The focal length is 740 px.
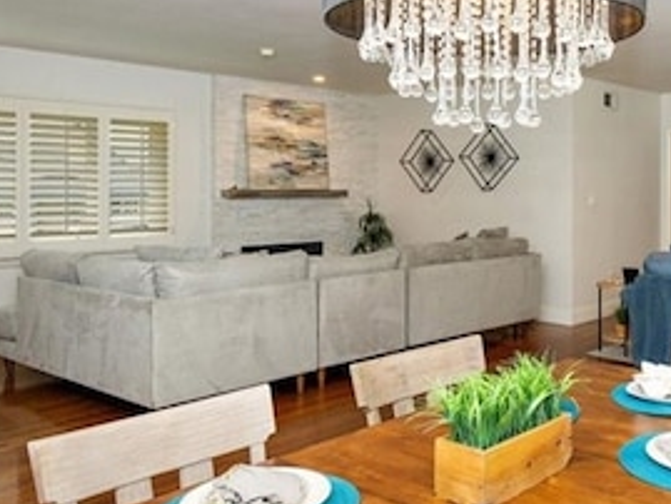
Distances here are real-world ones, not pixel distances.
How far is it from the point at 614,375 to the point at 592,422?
51cm

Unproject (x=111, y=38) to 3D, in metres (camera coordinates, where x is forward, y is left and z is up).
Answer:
(5.88, 1.57, 1.58)

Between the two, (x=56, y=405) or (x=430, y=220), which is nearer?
(x=56, y=405)

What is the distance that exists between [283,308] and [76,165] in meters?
2.90

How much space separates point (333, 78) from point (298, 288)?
3275 millimetres

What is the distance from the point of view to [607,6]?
66.2 inches

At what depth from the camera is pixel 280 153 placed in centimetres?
798

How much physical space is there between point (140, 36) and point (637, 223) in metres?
4.95

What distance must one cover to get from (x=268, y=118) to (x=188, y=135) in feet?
2.81

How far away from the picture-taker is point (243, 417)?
1.83 m

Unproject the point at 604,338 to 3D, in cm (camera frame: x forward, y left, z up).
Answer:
(598, -226, -74)

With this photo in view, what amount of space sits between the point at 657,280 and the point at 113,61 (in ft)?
16.2

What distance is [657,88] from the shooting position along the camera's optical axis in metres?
7.20

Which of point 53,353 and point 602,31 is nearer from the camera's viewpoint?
point 602,31

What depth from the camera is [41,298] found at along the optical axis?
5.37 metres

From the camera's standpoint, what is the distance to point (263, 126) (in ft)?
25.7

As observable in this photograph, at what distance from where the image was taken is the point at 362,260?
524 cm

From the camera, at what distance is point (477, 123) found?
6.47ft

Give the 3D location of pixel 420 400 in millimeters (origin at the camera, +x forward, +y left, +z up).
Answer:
(2417, -283, -470)

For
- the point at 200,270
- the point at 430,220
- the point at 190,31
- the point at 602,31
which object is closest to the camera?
the point at 602,31

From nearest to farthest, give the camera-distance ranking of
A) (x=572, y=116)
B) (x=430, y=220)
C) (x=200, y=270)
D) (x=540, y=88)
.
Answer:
(x=540, y=88) → (x=200, y=270) → (x=572, y=116) → (x=430, y=220)

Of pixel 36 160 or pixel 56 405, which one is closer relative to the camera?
pixel 56 405

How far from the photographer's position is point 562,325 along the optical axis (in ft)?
21.7
